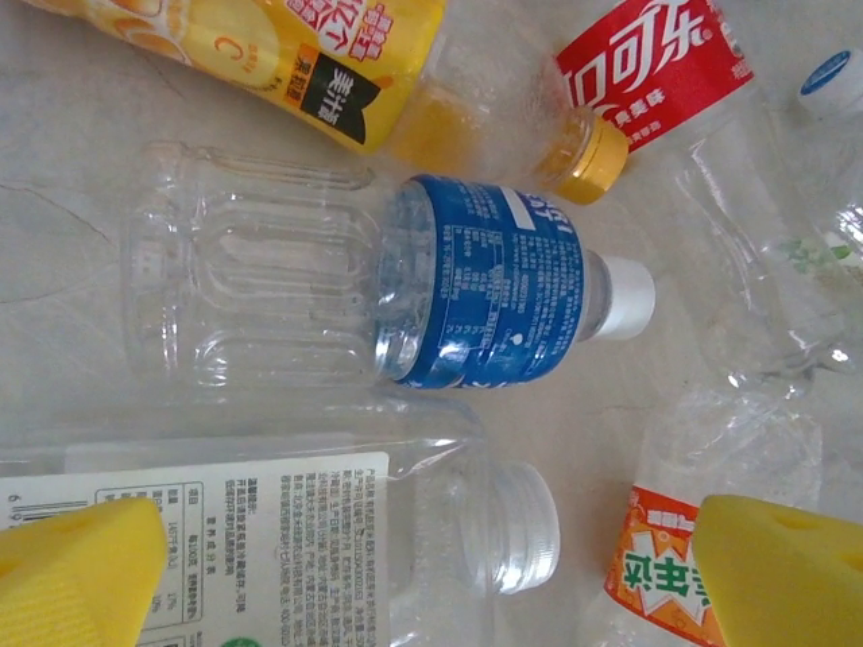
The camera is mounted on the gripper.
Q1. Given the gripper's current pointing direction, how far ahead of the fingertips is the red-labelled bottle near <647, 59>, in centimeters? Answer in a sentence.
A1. The approach-axis offset between the TCP and the red-labelled bottle near <647, 59> is 13.1 cm.

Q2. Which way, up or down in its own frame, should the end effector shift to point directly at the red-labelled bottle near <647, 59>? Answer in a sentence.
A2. For pointing at the red-labelled bottle near <647, 59>, the required vertical shift in gripper coordinates is up.

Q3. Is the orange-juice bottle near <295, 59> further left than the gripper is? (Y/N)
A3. Y

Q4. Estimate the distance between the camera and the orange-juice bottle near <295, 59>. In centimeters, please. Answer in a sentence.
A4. Measured from the camera, the orange-juice bottle near <295, 59> is 14.3 cm away.

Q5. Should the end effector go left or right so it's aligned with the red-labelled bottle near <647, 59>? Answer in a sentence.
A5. The red-labelled bottle near <647, 59> lies to the gripper's right.

